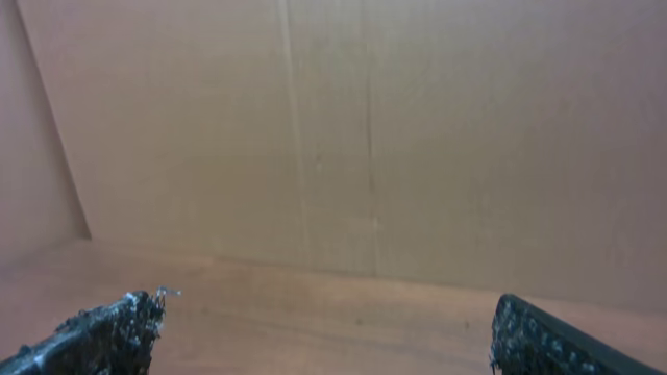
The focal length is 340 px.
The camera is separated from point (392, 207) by 60.1 centimeters.
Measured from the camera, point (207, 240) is 79.0 centimeters away.
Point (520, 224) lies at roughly 53.2 centimeters from the camera.
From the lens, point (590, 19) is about 42.1 centimeters away.
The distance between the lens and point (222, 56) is 62.1 centimeters.
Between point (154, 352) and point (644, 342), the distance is 70.3 centimeters.
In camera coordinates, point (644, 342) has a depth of 44.9 centimeters.
